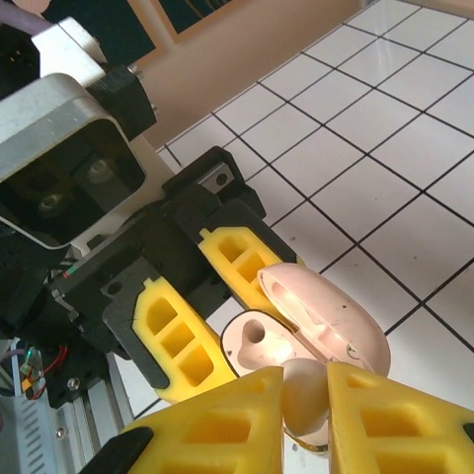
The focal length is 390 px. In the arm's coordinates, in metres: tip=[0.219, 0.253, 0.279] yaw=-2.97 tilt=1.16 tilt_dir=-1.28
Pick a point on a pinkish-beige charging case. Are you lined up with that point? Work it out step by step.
Pinkish-beige charging case: pixel (346, 330)
Going straight down, the gripper lands at: (304, 385)
Gap right in the picture ≈ 0.010 m
Gap up in the picture ≈ 0.017 m
Picture right, in the arm's axes = (cos(yaw), sin(yaw)) = (cos(-2.97), sin(-2.97)) = (-0.985, -0.171)
Picture up, in the arm's axes = (-sin(yaw), cos(yaw)) = (0.171, -0.985)
Move = gap right * picture right + gap up * picture up = 0.010 * (-0.985, -0.171) + 0.017 * (0.171, -0.985) = (-0.007, -0.018) m
New position = tip + move = (0.219, 0.253) + (-0.007, -0.018) = (0.212, 0.235) m
Length of the move = sqrt((-0.007)^2 + (-0.018)^2) = 0.019 m
Lined up (within 0.02 m)? 0.019 < 0.02, so yes
